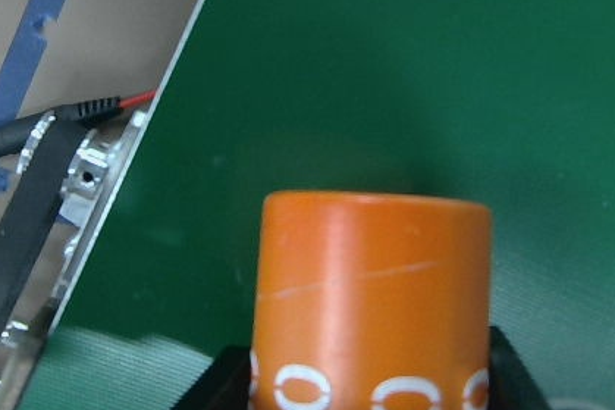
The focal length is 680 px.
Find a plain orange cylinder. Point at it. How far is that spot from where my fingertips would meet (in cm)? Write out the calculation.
Where the fingertips would meet: pixel (353, 367), depth ~ 16.0 cm
Plain orange cylinder: pixel (370, 356), depth ~ 12.2 cm
Ahead = object depth - fingertip depth = 12.2 - 16.0 = -3.8 cm
Right of the fingertips ~ 0.0 cm
Down from the fingertips ~ -1.6 cm
Distance = sqrt(ahead**2 + right**2 + down**2) = sqrt((-3.8)**2 + 0.0**2 + (-1.6)**2) = 4.1 cm
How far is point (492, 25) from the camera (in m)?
0.16
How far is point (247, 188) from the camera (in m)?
0.16
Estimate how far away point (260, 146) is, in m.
0.16
